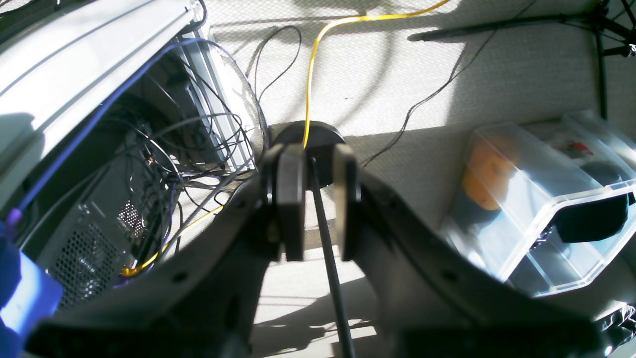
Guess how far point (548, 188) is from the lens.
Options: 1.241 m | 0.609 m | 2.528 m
0.609 m
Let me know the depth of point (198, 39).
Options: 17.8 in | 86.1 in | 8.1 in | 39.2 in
17.8 in
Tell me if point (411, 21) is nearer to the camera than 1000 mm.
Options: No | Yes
Yes
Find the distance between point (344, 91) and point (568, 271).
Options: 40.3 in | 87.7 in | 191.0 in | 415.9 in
40.3 in
